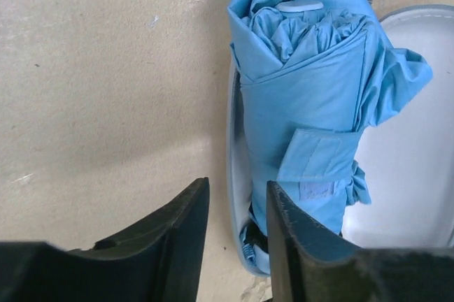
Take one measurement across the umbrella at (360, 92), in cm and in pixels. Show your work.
Physical size ~ 8.9 cm
Endpoints: (243, 107), (426, 84)
Apparent size = sqrt((426 - 243)**2 + (107 - 84)**2) = 184 px
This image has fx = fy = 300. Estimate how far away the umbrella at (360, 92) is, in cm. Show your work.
Distance = focal length * physical size / apparent size = 300 * 8.9 / 184 = 14.5 cm
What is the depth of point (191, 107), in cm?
18.6
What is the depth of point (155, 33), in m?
0.17
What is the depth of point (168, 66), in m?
0.17
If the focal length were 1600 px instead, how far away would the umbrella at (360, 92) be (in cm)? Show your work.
Distance = focal length * physical size / apparent size = 1600 * 8.9 / 184 = 77.4 cm
